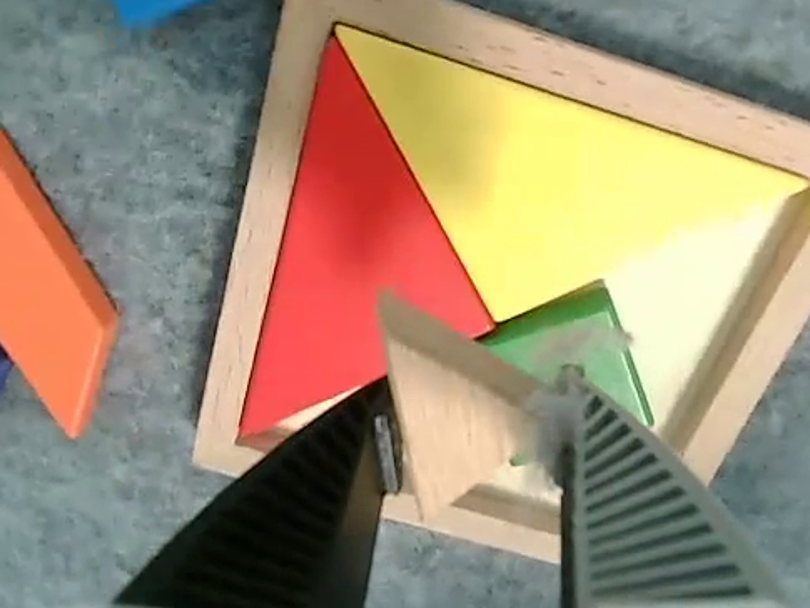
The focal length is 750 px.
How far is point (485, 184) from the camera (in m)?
0.155
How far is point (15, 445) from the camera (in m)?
0.201
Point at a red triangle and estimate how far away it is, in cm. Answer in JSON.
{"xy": [364, 234], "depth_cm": 16.1}
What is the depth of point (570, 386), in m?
0.120
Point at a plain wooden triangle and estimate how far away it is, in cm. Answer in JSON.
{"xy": [461, 396], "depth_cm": 11.7}
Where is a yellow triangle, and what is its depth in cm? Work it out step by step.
Location: (546, 187)
Edges: (501, 319), (572, 102)
Span in pixels = sqrt((572 - 501)**2 + (319 - 102)**2) = 228 px
Actual span ~ 4.9 cm
Depth = focal length * actual span / span in pixels = 750 * 4.9 / 228 = 16.1 cm
